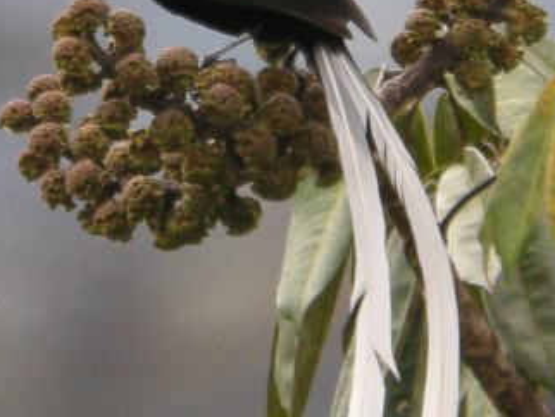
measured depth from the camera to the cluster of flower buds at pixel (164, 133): 175 centimetres.
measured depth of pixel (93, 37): 182 centimetres.
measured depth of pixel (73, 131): 184 centimetres.
